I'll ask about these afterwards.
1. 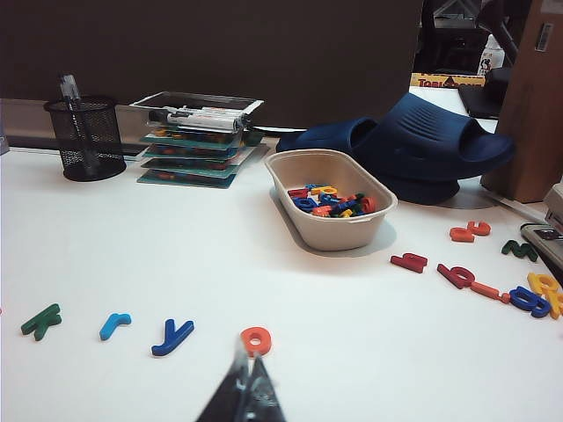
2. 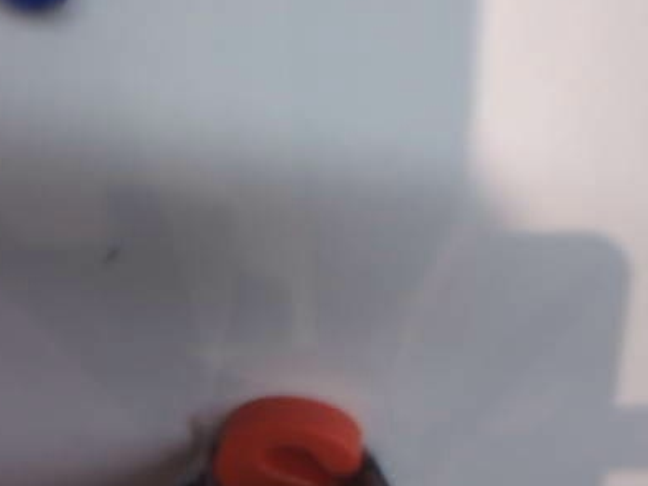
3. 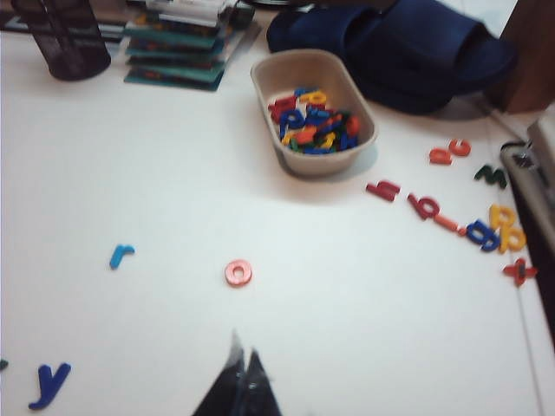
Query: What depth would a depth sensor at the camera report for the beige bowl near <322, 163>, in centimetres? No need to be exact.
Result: About 40 centimetres.
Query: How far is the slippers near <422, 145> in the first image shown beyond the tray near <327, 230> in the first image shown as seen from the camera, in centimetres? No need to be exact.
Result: It's 10 centimetres farther away.
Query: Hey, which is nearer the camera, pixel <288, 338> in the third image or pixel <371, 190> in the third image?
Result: It looks like pixel <288, 338> in the third image is nearer.
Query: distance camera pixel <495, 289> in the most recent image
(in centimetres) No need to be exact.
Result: 36 centimetres, roughly.
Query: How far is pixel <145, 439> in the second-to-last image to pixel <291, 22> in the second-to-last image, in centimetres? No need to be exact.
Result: Looks like 6 centimetres.
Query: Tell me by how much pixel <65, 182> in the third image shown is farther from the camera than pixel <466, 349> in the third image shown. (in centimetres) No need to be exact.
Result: Pixel <65, 182> in the third image shown sits 11 centimetres further back.
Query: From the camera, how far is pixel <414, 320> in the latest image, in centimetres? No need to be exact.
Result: Around 34 centimetres.
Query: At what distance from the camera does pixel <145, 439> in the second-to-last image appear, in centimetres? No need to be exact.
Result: Pixel <145, 439> in the second-to-last image sits about 10 centimetres away.
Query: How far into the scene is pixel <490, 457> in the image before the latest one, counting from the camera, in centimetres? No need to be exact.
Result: Roughly 10 centimetres from the viewpoint.
